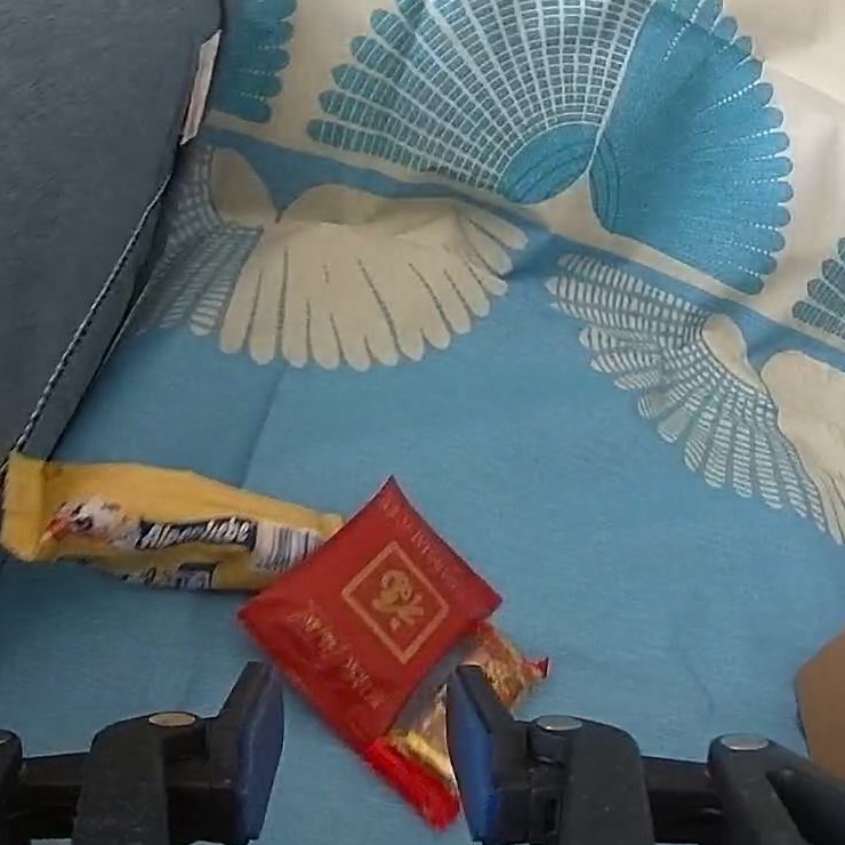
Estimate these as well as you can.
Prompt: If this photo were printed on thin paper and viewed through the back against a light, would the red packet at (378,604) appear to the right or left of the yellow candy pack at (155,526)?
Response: Left.

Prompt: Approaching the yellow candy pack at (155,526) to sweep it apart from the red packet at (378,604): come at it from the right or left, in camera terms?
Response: Right.

